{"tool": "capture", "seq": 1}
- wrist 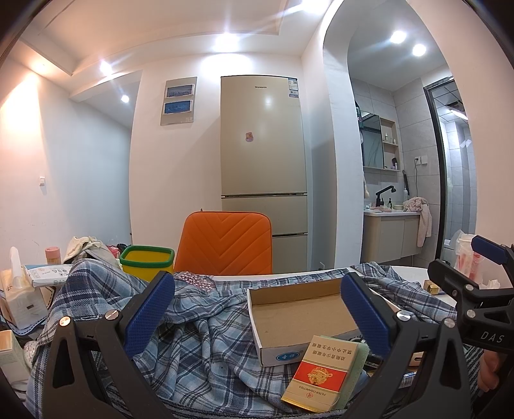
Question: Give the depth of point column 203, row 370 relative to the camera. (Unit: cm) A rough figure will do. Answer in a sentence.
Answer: Seen from the camera, point column 203, row 370 lies at a depth of 19 cm.

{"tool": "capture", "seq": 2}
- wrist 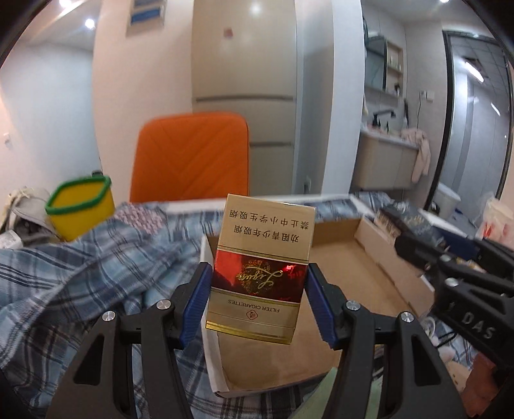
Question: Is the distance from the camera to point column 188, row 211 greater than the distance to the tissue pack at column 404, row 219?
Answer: yes

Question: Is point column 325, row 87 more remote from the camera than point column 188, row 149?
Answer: yes

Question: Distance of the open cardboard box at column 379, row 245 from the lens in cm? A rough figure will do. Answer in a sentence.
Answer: The depth of the open cardboard box at column 379, row 245 is 24 cm.

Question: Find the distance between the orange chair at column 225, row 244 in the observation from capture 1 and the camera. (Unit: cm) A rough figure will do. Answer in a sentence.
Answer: Measured from the camera, the orange chair at column 225, row 244 in the observation from capture 1 is 65 cm away.

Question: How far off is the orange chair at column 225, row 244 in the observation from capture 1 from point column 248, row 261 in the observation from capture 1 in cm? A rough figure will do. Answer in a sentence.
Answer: A string stretched from point column 248, row 261 in the observation from capture 1 to the orange chair at column 225, row 244 in the observation from capture 1 would measure 10 cm.

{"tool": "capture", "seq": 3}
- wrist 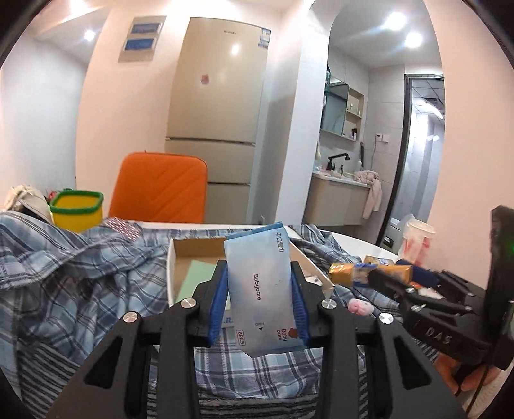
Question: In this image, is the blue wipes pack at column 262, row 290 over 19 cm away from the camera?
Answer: no

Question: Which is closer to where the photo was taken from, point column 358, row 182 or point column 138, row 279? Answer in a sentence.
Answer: Of point column 358, row 182 and point column 138, row 279, the camera is closer to point column 138, row 279.

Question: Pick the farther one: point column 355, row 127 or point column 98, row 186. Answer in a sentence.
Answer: Checking point column 355, row 127 against point column 98, row 186, the farther from the camera turns out to be point column 355, row 127.

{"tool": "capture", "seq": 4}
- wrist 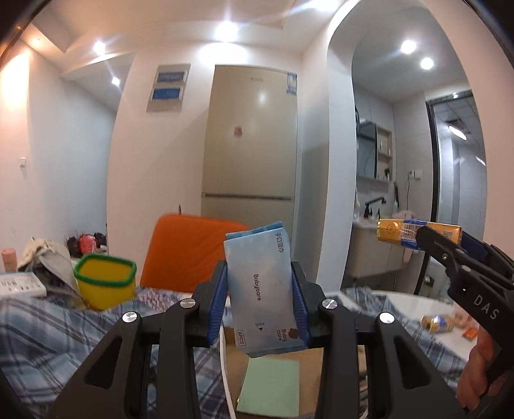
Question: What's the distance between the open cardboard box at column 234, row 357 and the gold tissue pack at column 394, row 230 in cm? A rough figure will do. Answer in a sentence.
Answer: Measured point to point, the open cardboard box at column 234, row 357 and the gold tissue pack at column 394, row 230 are 28 cm apart.

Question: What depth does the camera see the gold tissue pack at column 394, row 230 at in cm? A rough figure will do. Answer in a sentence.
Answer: The distance from the camera to the gold tissue pack at column 394, row 230 is 15 cm.

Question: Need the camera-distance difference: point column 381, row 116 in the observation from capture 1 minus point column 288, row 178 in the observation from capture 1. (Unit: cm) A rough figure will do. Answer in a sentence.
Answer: The range offset of point column 381, row 116 in the observation from capture 1 beyond point column 288, row 178 in the observation from capture 1 is 53 cm.

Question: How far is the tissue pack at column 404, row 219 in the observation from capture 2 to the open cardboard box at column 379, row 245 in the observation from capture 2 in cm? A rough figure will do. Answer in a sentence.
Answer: The distance of the tissue pack at column 404, row 219 in the observation from capture 2 from the open cardboard box at column 379, row 245 in the observation from capture 2 is about 14 cm.

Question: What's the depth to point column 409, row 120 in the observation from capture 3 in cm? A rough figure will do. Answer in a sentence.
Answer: The camera's distance to point column 409, row 120 in the observation from capture 3 comes out to 138 cm.

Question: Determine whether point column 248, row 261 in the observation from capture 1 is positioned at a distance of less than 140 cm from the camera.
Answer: yes

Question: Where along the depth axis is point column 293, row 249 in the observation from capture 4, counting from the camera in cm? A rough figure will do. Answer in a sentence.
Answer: Point column 293, row 249 in the observation from capture 4 sits 172 cm from the camera.

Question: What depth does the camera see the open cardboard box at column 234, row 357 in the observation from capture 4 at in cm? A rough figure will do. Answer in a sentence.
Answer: The camera sees the open cardboard box at column 234, row 357 in the observation from capture 4 at a depth of 25 cm.

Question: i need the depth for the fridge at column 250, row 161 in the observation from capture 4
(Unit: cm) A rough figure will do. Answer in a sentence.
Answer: From the lens, the fridge at column 250, row 161 in the observation from capture 4 is about 104 cm away.

